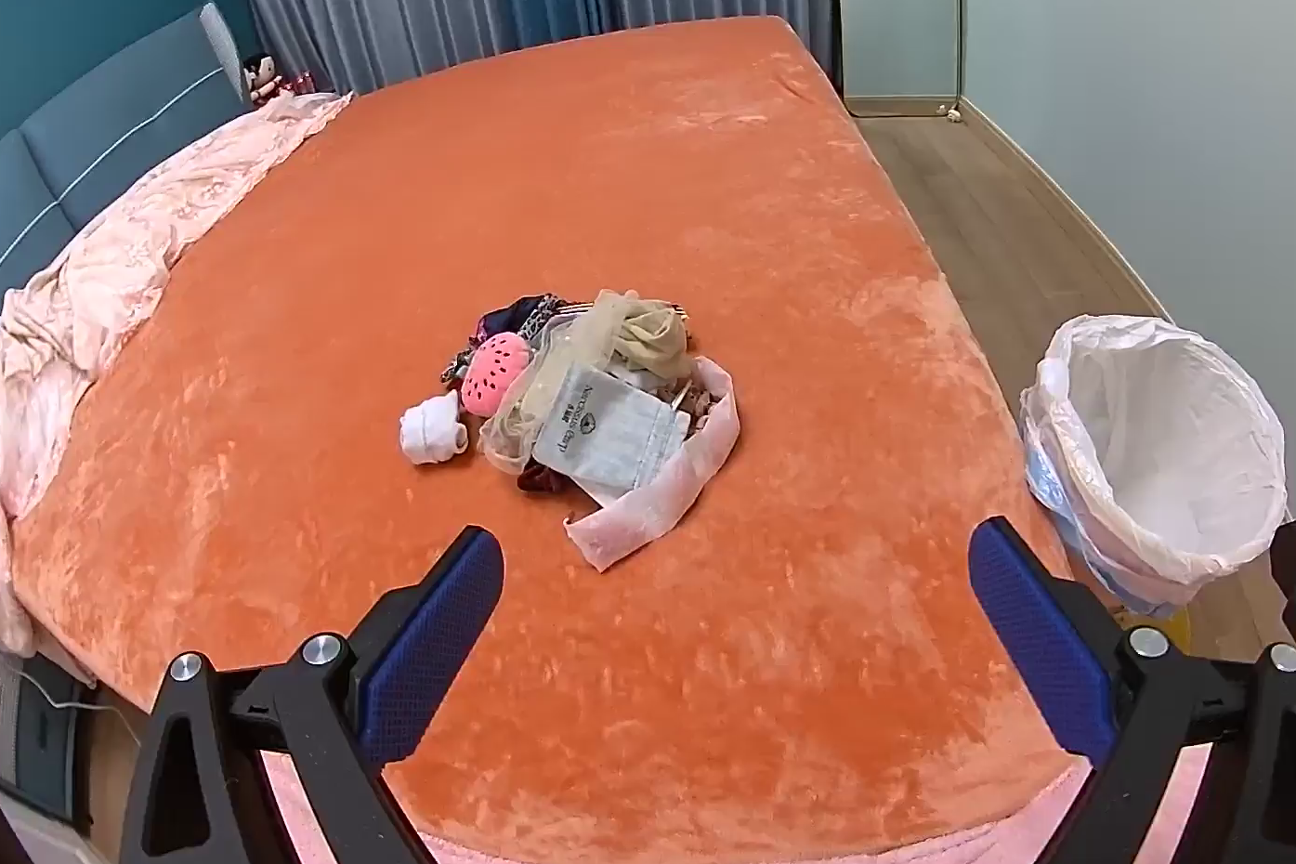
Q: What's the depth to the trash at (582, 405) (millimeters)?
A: 385 mm
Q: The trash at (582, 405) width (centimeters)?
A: 8.4 cm
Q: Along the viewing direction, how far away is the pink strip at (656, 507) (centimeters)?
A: 36.6 cm
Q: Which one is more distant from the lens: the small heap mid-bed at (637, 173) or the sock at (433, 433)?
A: the small heap mid-bed
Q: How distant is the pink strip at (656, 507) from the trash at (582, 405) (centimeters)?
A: 8.7 cm
